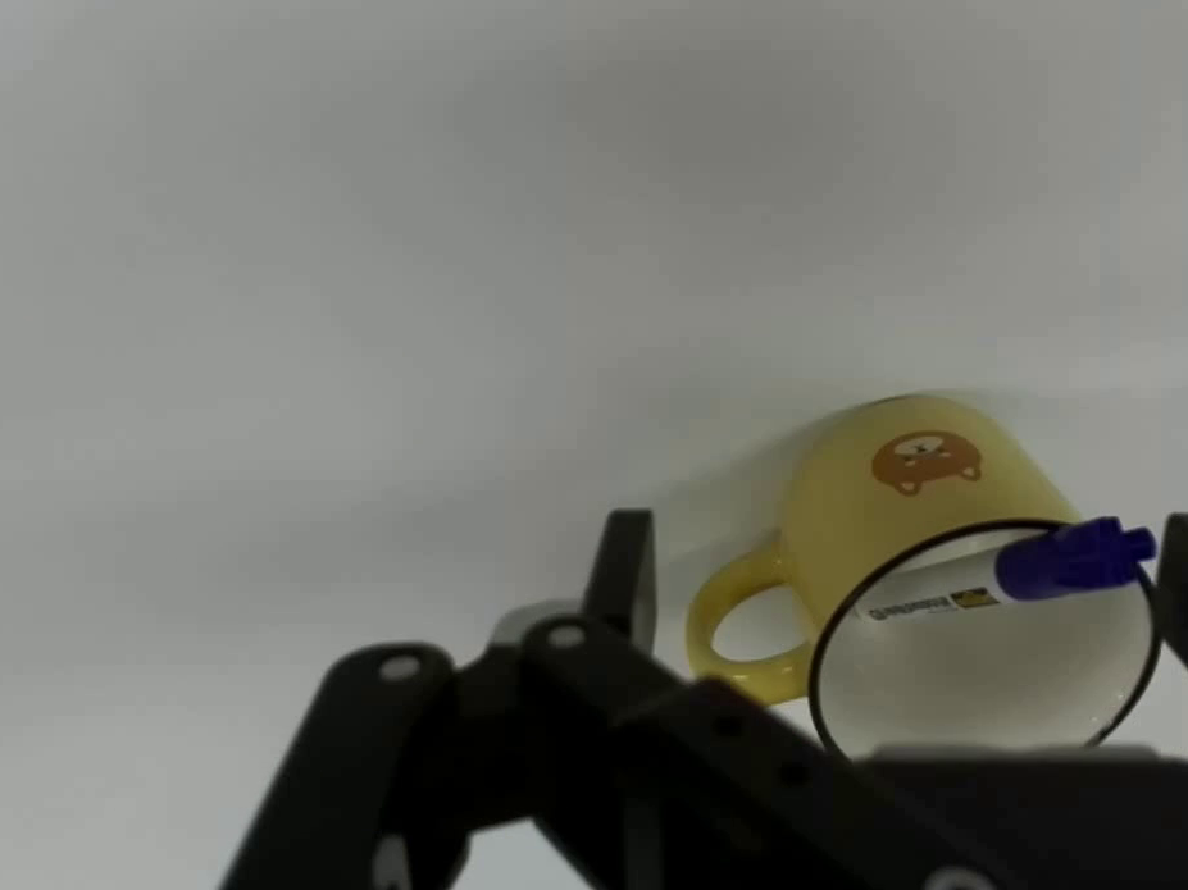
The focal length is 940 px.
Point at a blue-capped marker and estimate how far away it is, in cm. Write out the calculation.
Pixel: (1080, 558)
Opposite edges: (1069, 526), (1081, 592)
Apparent size = √((1081 - 1069)² + (592 - 526)²) = 67 px
True size ≈ 1.5 cm
Depth = focal length · true size / apparent size = 940 · 1.5 / 67 = 21.0 cm
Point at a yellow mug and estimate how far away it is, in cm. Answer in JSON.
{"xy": [915, 471], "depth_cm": 25.9}
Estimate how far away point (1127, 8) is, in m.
0.255
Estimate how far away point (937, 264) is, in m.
0.284
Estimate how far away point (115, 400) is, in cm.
27.6
